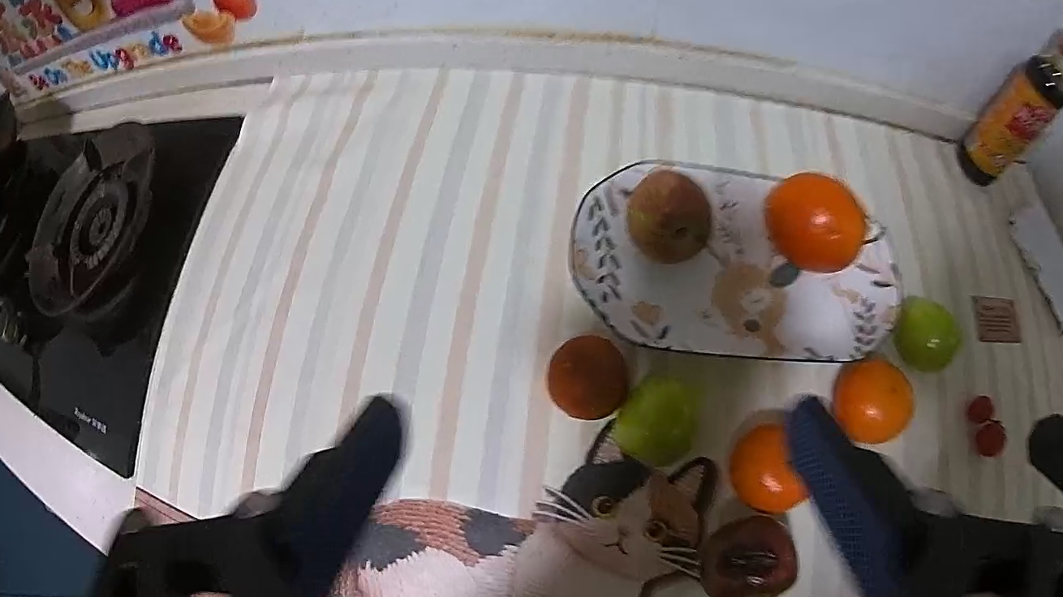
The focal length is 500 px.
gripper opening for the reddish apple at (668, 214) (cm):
6.0
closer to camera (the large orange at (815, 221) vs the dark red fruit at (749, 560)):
dark red fruit
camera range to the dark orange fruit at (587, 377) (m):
0.299
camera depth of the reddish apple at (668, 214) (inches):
12.8
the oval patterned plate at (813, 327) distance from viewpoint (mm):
354
